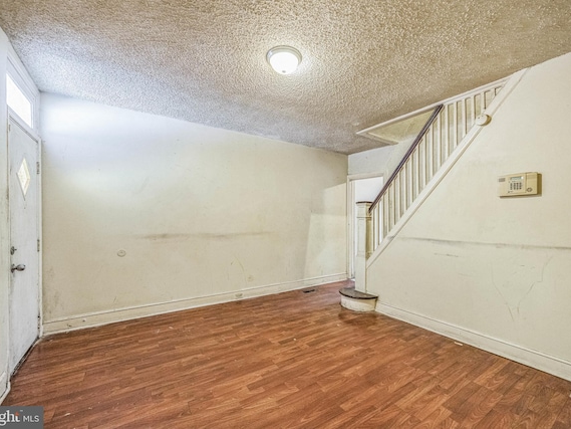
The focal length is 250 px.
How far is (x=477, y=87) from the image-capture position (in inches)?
96.8

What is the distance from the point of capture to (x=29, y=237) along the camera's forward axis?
2.51 meters

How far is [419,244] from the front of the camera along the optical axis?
9.61 feet

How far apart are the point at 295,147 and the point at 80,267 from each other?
11.5 ft

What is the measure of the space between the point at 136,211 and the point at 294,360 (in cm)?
257

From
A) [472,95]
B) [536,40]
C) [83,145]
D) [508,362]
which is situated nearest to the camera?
[536,40]

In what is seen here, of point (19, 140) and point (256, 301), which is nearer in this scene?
point (19, 140)

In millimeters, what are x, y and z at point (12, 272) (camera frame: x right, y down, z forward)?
(-2228, 476, 2149)

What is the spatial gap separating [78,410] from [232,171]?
3026mm

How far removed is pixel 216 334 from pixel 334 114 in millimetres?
2965

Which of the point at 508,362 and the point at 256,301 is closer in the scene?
the point at 508,362

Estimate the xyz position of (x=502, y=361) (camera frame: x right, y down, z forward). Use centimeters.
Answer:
(192, 129, 214)

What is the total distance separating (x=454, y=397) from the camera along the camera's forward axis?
172 centimetres

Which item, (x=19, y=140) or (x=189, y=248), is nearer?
(x=19, y=140)

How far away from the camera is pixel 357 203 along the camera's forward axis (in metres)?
3.67

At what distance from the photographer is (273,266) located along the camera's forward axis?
14.1ft

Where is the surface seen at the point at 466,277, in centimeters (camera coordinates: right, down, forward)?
(186, 65, 251)

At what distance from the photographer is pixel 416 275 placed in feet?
9.72

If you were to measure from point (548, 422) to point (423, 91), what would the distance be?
9.20ft

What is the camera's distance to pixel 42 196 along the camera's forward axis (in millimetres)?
2780

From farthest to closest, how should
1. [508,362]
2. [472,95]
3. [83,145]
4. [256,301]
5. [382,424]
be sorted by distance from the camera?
[256,301] → [83,145] → [472,95] → [508,362] → [382,424]

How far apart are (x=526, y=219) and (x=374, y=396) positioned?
1.96m

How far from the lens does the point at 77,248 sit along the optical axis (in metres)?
2.94
